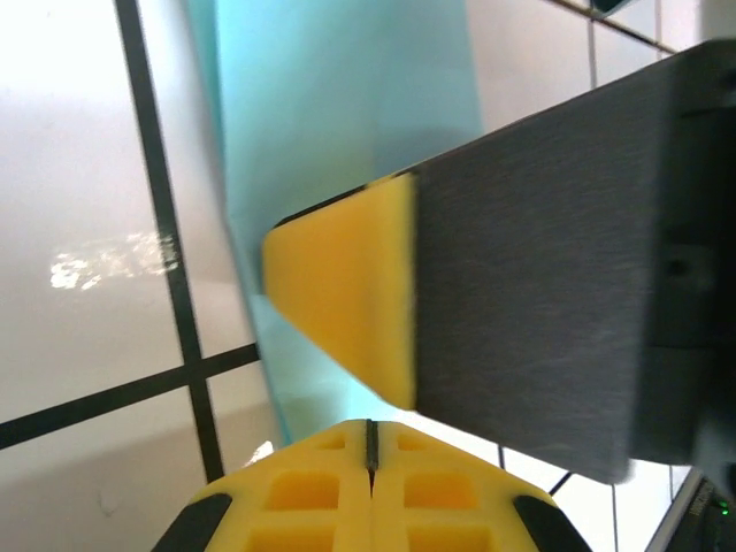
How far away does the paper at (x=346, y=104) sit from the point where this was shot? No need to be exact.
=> approx. 11 cm
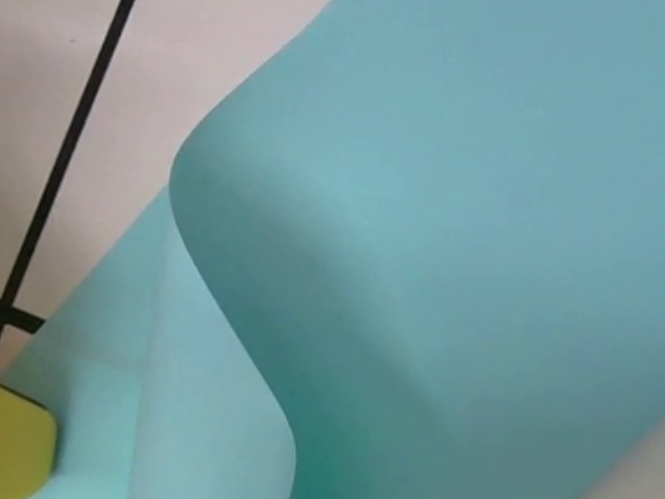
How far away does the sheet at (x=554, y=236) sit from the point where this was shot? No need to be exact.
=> approx. 12 cm
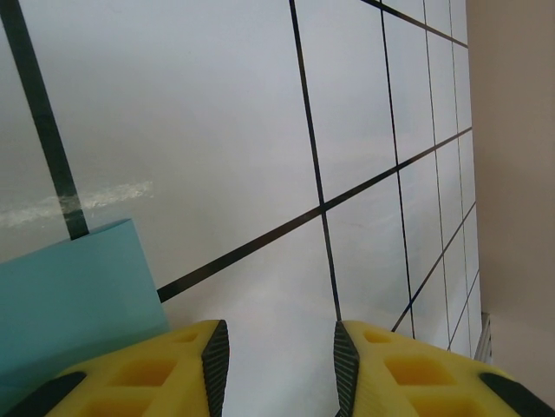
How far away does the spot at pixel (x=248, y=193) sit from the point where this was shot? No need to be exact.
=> approx. 12 cm
